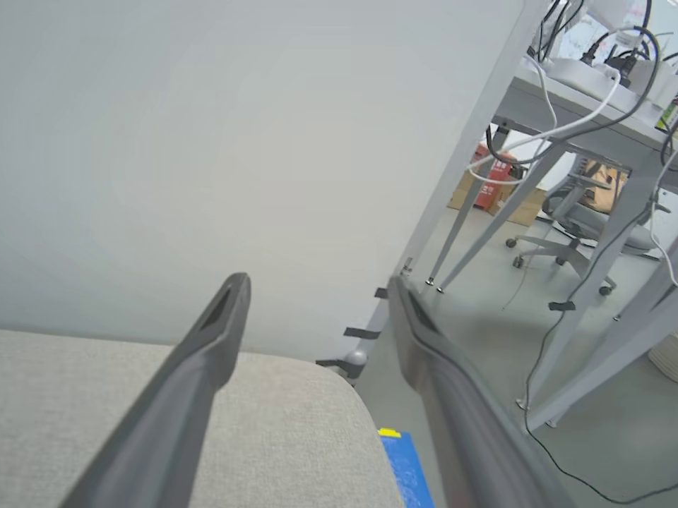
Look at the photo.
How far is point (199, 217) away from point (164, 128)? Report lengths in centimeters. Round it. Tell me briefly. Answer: The actual distance between point (199, 217) and point (164, 128) is close to 12 cm.
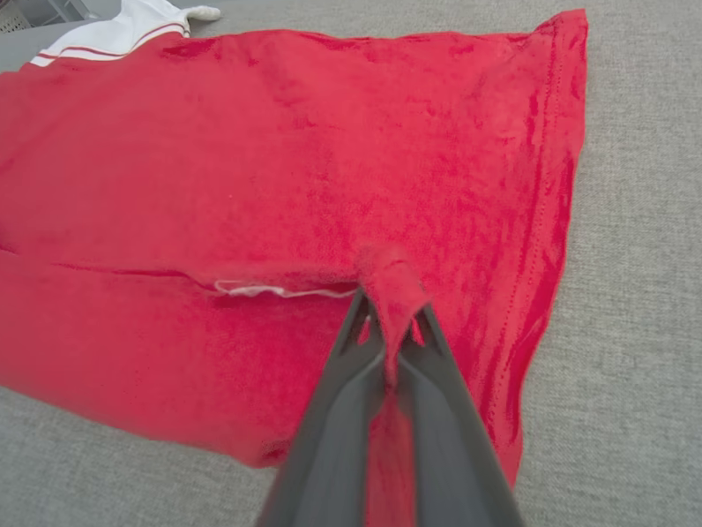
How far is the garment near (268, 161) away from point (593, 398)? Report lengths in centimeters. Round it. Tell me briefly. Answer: The actual distance between the garment near (268, 161) and point (593, 398) is close to 18 cm.
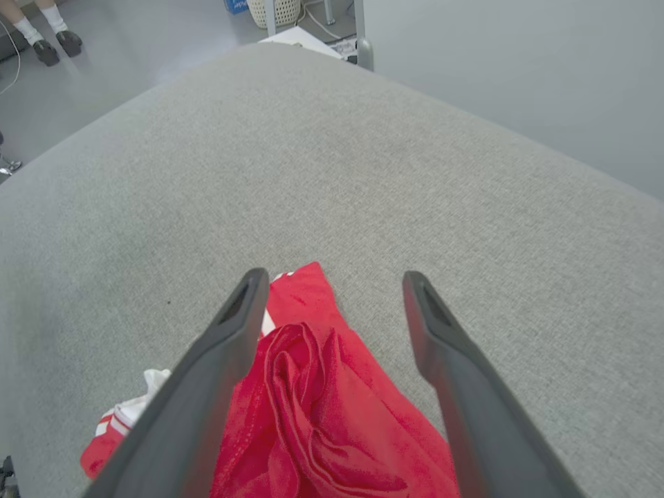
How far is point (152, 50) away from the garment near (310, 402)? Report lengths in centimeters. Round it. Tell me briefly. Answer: The actual distance between point (152, 50) and the garment near (310, 402) is close to 187 cm.
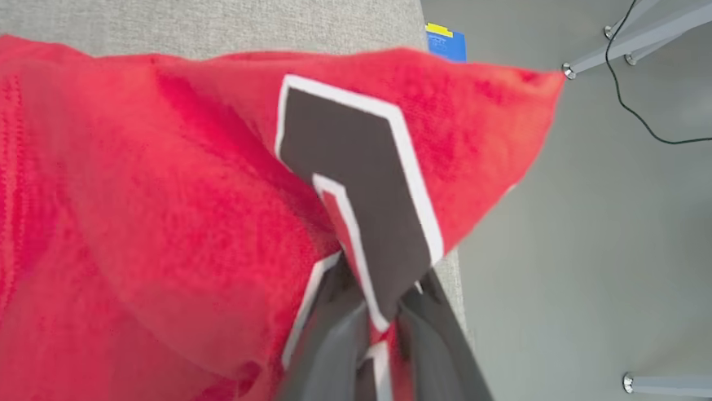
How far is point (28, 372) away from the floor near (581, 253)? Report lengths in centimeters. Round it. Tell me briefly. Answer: The actual distance between point (28, 372) and the floor near (581, 253) is close to 98 cm.
